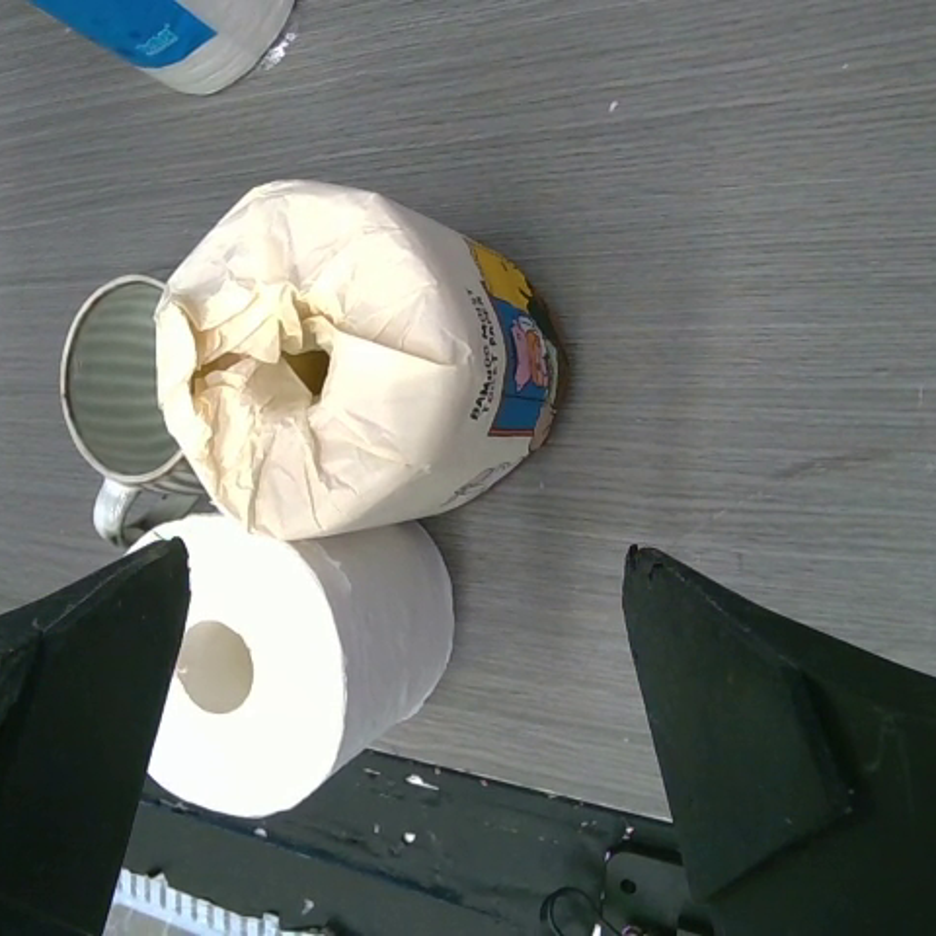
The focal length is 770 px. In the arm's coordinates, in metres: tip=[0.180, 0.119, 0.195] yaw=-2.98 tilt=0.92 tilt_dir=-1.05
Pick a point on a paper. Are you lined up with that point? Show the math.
Paper: pixel (357, 361)
Going straight down, the gripper lands at: (596, 499)
Gap right in the picture ≈ -0.044 m
Gap up in the picture ≈ 0.046 m
Picture right, in the arm's axes = (cos(yaw), sin(yaw)) = (cos(-2.98), sin(-2.98)) = (-0.987, -0.161)
Picture up, in the arm's axes = (-sin(yaw), cos(yaw)) = (0.161, -0.987)
Move = gap right × picture right + gap up × picture up = -0.044 × (-0.987, -0.161) + 0.046 × (0.161, -0.987) = (0.051, -0.038) m
Goal = tip + move = (0.180, 0.119) + (0.051, -0.038) = (0.231, 0.081) m
Distance to move = √(0.051² + (-0.038)²) = 0.064 m
Lined up (within 0.02 m)? 0.064 ≥ 0.02, so no
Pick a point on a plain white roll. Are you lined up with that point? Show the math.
Plain white roll: pixel (318, 642)
Going straight down, the gripper lands at: (596, 499)
Gap right in the picture ≈ -0.071 m
Gap up in the picture ≈ -0.044 m
Picture right, in the arm's axes = (cos(yaw), sin(yaw)) = (cos(-2.98), sin(-2.98)) = (-0.987, -0.161)
Picture up, in the arm's axes = (-sin(yaw), cos(yaw)) = (0.161, -0.987)
Move = gap right × picture right + gap up × picture up = -0.071 × (-0.987, -0.161) + (-0.044) × (0.161, -0.987) = (0.063, 0.055) m
Goal = tip + move = (0.180, 0.119) + (0.063, 0.055) = (0.243, 0.174) m
Distance to move = √(0.063² + 0.055²) = 0.084 m
Lined up (within 0.02 m)? 0.084 ≥ 0.02, so no
